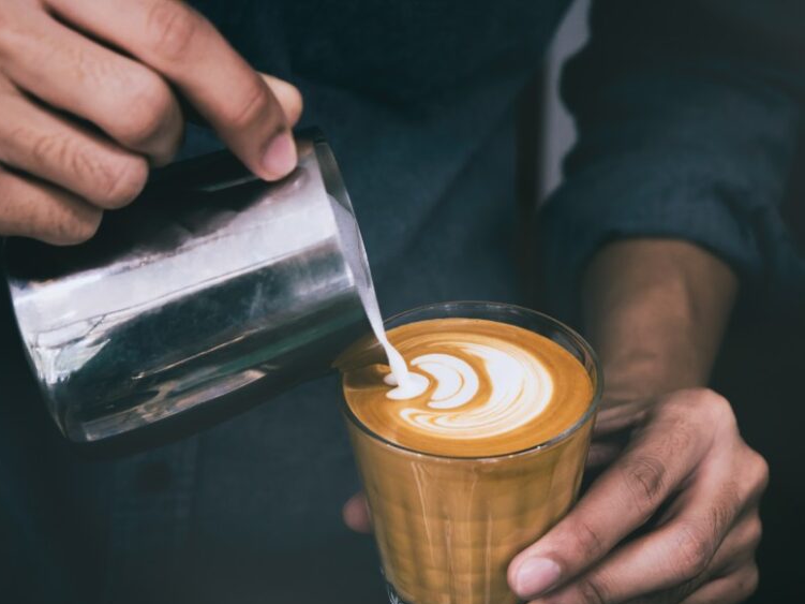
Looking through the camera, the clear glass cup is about 13 inches away.
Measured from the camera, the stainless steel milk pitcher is 12 inches away.
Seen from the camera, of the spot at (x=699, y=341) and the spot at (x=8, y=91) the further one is the spot at (x=699, y=341).
